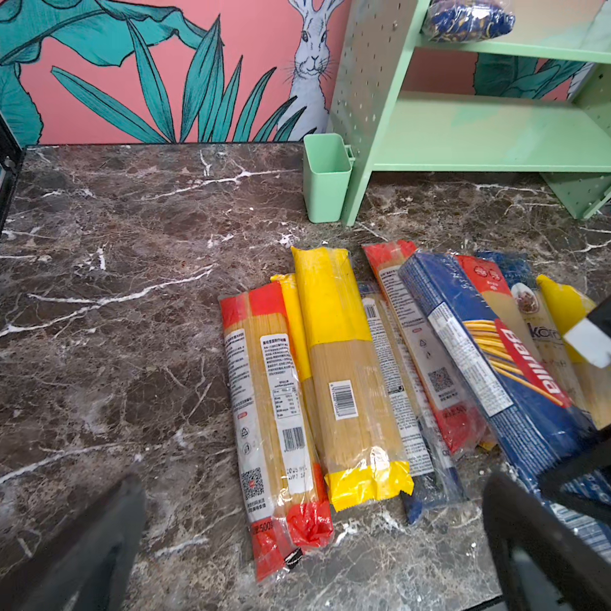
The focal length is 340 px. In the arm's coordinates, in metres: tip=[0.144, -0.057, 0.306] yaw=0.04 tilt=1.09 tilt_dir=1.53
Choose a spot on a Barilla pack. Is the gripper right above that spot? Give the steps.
Barilla pack: at (543, 429)
Where the gripper would land: (261, 538)
Offset right in the picture ≈ 0.204 m
Offset up in the picture ≈ 0.059 m
Picture right, in the arm's axes = (cos(yaw), sin(yaw)) = (cos(0.04), sin(0.04)) = (0.999, 0.040)
Picture up, in the arm's axes = (-sin(yaw), cos(yaw)) = (-0.040, 0.999)
Move = offset right * picture right + offset up * picture up = 0.204 * (0.999, 0.040) + 0.059 * (-0.040, 0.999) = (0.201, 0.067) m
Target = tip + move = (0.144, -0.057) + (0.201, 0.067) = (0.345, 0.010) m
Distance to move = sqrt(0.201^2 + 0.067^2) = 0.212 m
Lined up (within 0.02 m)? 0.212 >= 0.02, so no
